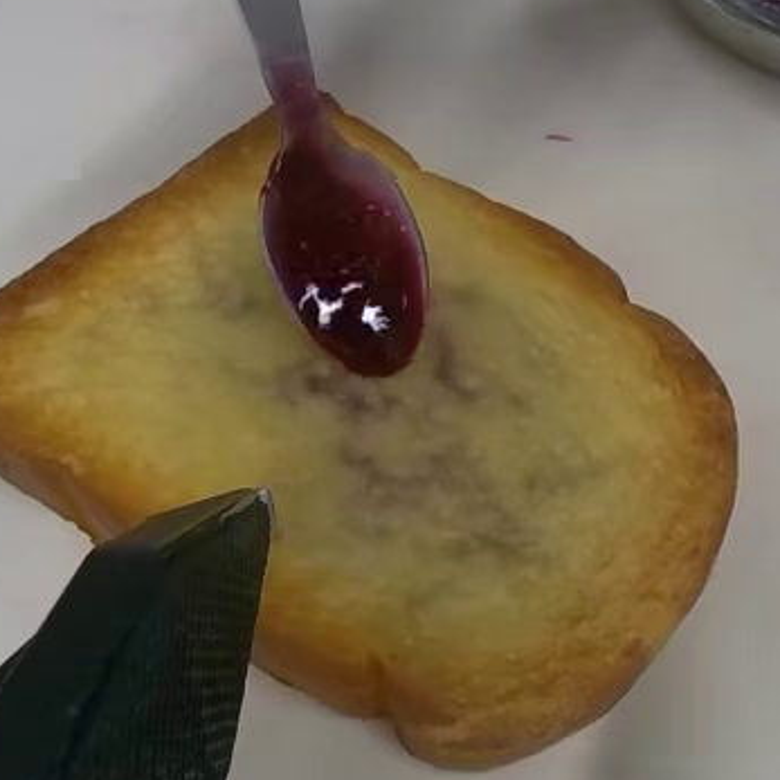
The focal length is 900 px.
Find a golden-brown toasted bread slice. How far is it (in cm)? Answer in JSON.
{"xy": [509, 509], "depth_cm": 15.8}
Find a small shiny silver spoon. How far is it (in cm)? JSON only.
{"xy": [338, 223], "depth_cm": 15.0}
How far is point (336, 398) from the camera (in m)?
0.163
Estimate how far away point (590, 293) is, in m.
0.187
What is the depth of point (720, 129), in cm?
25.6
